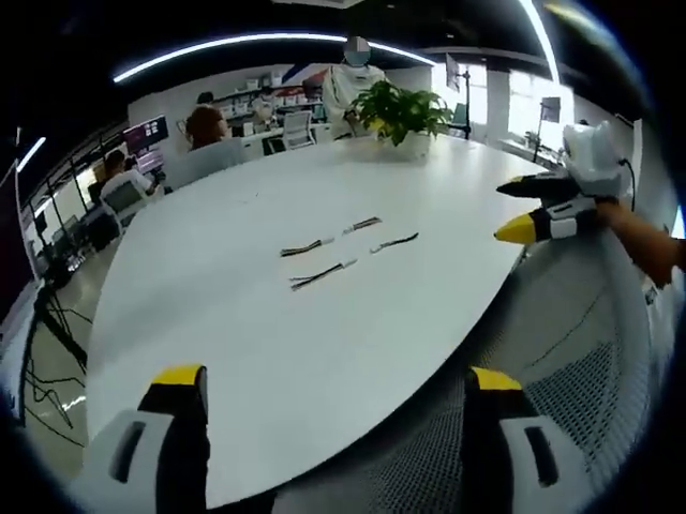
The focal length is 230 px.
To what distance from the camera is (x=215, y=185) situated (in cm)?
76.0

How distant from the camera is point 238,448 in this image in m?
0.139

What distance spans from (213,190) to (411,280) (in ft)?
2.500

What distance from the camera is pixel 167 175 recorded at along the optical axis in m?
0.841

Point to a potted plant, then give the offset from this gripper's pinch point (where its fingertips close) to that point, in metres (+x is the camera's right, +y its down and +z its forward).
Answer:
[403,110], offset (0.224, -0.598, 0.511)

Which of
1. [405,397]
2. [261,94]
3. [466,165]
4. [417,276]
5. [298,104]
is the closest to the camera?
[405,397]

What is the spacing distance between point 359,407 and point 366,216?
34.2 centimetres

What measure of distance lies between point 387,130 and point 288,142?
2.437 m

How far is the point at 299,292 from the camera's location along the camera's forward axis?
288mm

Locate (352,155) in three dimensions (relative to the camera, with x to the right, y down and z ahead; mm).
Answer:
(49, -469, 877)

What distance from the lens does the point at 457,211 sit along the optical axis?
438mm

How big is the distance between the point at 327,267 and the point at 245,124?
17.906ft

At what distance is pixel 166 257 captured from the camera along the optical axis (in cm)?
38.7

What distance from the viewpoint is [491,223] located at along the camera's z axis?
39.8cm

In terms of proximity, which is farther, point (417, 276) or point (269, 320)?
point (417, 276)

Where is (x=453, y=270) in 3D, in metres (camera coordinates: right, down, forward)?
(0.165, 0.005, 0.301)

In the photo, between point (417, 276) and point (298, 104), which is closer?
point (417, 276)

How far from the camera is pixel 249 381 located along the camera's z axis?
0.195 m

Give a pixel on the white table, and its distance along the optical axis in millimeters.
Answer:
[247, 343], 231 millimeters
